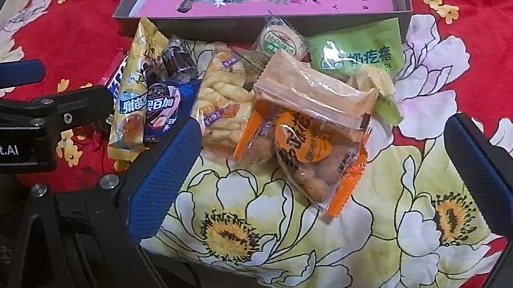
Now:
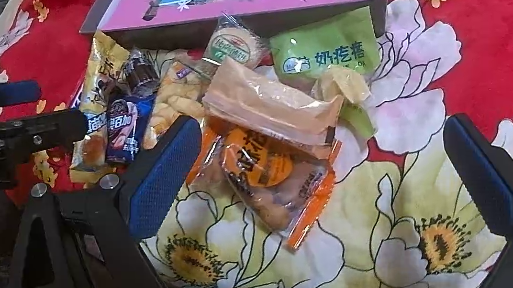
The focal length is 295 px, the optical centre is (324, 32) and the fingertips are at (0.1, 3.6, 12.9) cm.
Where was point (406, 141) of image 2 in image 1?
[424, 130]
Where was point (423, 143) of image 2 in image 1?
[439, 132]
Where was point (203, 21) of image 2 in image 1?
[240, 18]
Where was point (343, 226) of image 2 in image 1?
[372, 199]
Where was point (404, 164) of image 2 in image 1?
[424, 147]
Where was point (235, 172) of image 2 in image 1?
[285, 148]
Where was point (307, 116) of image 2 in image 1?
[349, 103]
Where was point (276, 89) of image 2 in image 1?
[324, 79]
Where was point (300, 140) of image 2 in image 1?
[342, 123]
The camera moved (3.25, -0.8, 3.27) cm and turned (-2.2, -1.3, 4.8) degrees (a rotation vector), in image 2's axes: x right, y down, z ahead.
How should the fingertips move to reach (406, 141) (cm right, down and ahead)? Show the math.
Same point in image 1: (424, 130)
Lens distortion: too large to triangulate
Depth ≈ 15.6 cm
Right of the camera ≈ 4.7 cm
Down from the camera ≈ 6.3 cm
From the fingertips = (right, down, depth) - fingertips = (4.7, 6.3, 15.6) - (0.1, 3.6, 12.9) = (4.6, 2.7, 2.7) cm
Between the fingers? no
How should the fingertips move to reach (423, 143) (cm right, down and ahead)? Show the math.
Same point in image 1: (439, 132)
Lens distortion: significant, but it mostly cancels in the depth
With the camera's turn undone = (439, 132) rotated by (2.2, 1.3, -4.8) degrees = (453, 110)
Shift in y = 110 - 143 = -33 px
Pixels from centre = 110 - 32 = 78 px
Depth = (focal length · move down - pixels from centre · move ahead) / shift = (295 · (-0.8) - 78 · 3.27) / (-33) = (-236 - 255.06) / (-33) = -491.06 / (-33) = 14.9 cm
Right of the camera ≈ 5.5 cm
Down from the camera ≈ 6.2 cm
From the fingertips = (right, down, depth) - fingertips = (5.5, 6.2, 14.9) - (0.1, 3.6, 12.9) = (5.4, 2.6, 2.0) cm
Between the fingers? no
